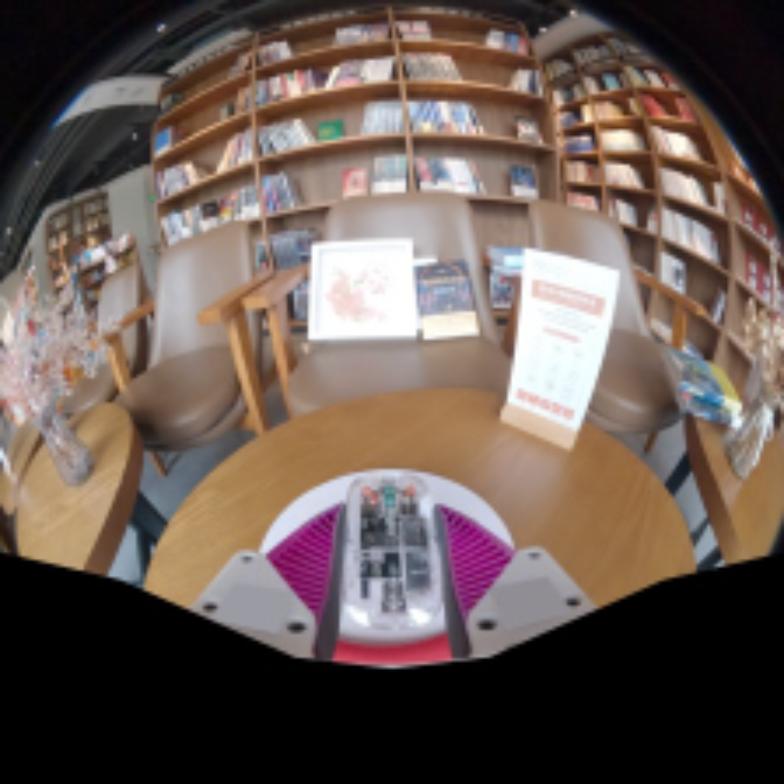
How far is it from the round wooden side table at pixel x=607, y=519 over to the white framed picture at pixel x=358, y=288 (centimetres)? About 79.8 cm.
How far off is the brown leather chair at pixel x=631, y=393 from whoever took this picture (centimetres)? About 55.0 cm.
